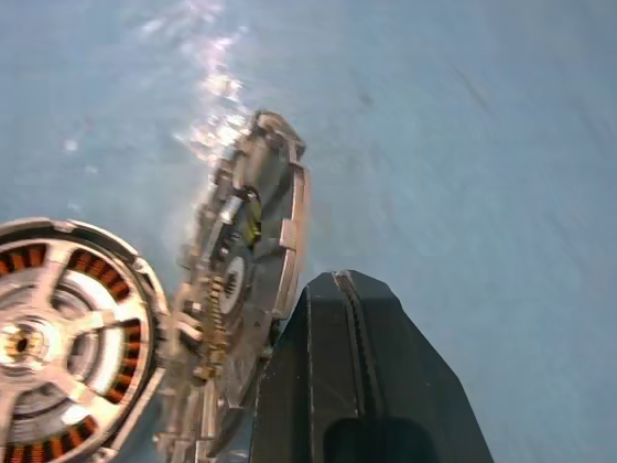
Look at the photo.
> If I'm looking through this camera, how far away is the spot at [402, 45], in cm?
27.1 cm
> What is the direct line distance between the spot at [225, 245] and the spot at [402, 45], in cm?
18.6 cm
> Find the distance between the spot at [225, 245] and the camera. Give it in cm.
15.8 cm
